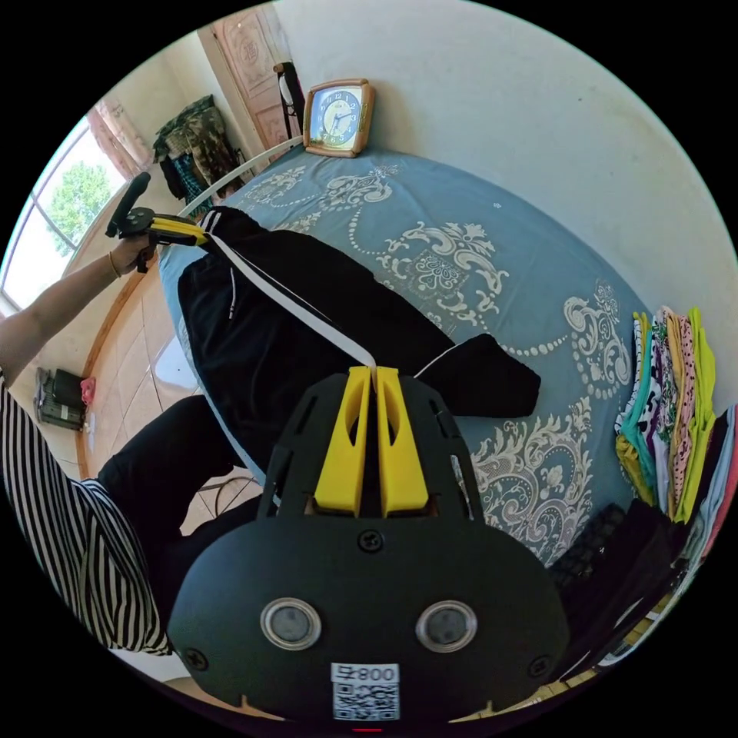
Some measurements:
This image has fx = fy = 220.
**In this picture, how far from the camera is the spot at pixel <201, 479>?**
Around 35.4 cm

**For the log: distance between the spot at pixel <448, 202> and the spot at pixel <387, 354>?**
Around 49.2 cm

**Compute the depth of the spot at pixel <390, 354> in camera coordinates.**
Around 33.6 cm

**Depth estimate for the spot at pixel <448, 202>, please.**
Around 45.4 cm

